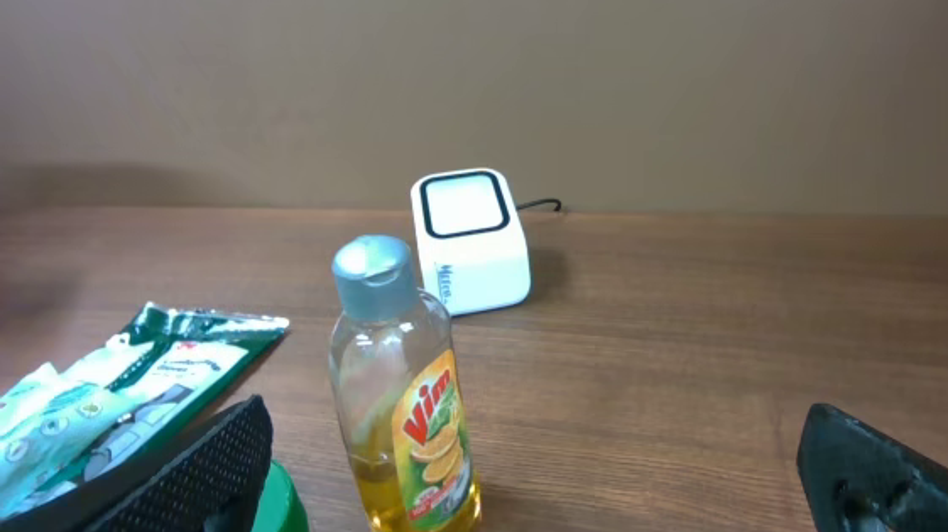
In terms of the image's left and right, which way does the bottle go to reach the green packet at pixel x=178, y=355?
left
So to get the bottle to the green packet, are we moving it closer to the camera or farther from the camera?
farther
